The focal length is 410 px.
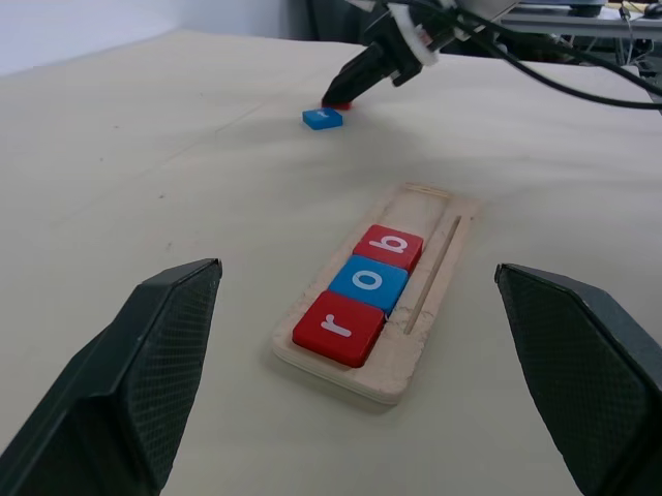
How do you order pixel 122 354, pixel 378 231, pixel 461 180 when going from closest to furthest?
pixel 122 354, pixel 378 231, pixel 461 180

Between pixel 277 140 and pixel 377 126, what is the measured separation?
0.330ft

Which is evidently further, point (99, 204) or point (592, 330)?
point (99, 204)

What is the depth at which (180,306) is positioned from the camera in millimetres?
75

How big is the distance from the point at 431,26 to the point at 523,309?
29.3cm

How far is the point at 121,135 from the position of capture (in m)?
0.397

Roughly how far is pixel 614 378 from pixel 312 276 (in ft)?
0.585

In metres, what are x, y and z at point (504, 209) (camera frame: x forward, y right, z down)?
(0.286, 0.121, -0.029)

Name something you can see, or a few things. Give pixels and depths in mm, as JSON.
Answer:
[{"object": "wooden tray", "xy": [434, 300], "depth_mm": 206}]

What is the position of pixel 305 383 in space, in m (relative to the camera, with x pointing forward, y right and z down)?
(0.173, -0.011, 0.057)

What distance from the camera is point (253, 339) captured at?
19.4 cm

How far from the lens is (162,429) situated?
0.222ft

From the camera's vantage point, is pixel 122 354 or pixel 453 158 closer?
pixel 122 354

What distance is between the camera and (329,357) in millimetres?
173

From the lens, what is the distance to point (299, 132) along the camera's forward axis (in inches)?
15.80

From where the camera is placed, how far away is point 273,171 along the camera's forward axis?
335 millimetres

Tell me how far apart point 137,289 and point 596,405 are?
0.266 feet

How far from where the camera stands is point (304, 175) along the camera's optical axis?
1.075 feet
